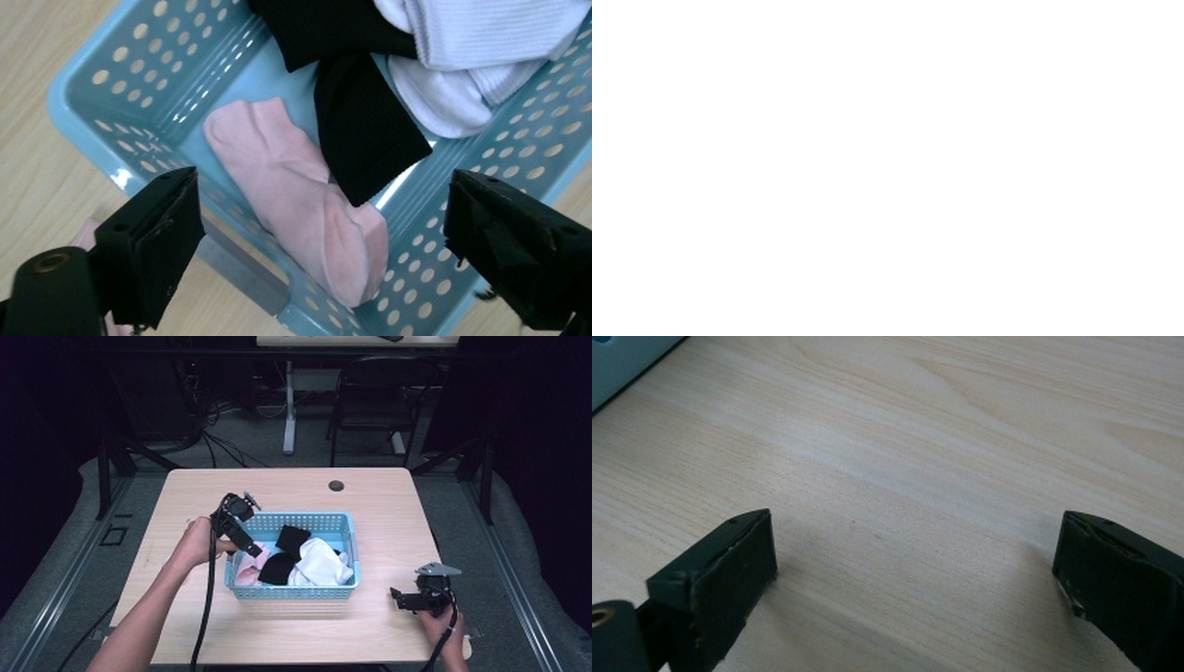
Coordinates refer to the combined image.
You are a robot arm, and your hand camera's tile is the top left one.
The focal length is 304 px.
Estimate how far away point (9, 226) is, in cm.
21.5
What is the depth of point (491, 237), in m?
0.075
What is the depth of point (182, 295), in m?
0.218
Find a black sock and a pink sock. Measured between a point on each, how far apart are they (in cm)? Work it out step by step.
Black sock: at (366, 129), depth ≈ 21.3 cm
Pink sock: at (300, 201), depth ≈ 18.4 cm
Difference in the image plane ≈ 6.6 cm
Depth difference = 21.3 - 18.4 = 2.9 cm
Distance = √(difference in the image plane² + depth difference²) = √(6.6² + 2.9²) = 7.2 cm
